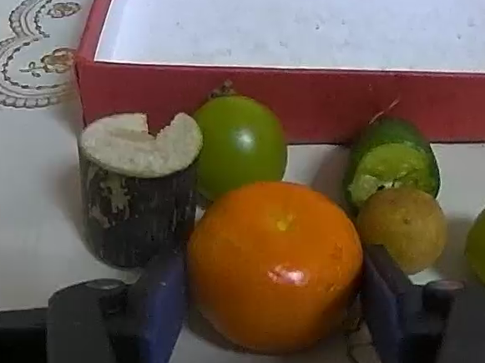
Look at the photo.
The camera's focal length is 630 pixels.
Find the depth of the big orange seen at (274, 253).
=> 0.132 m.
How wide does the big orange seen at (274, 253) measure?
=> 0.039 m.
